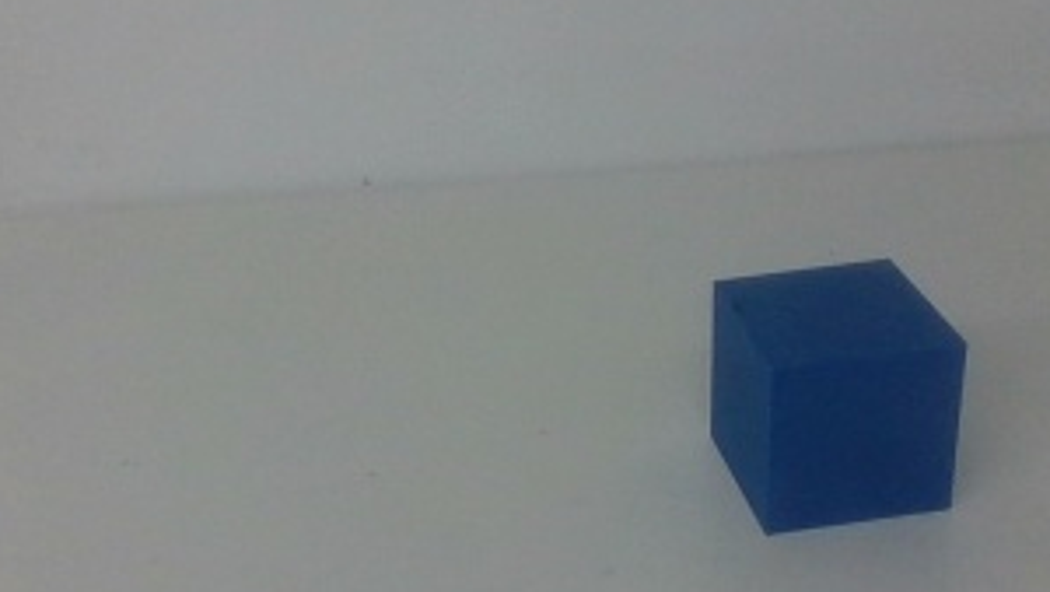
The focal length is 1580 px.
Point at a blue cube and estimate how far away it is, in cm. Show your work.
Location: (834, 345)
Opposite edges: (823, 267), (855, 521)
Apparent span = √((855 − 823)² + (521 − 267)²) = 256 px
Actual span ≈ 6.8 cm
Depth = focal length × actual span / apparent span = 1580 × 6.8 / 256 = 42.0 cm
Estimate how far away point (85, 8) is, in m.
0.60
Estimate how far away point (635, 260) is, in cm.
57.1
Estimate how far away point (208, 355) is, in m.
0.53
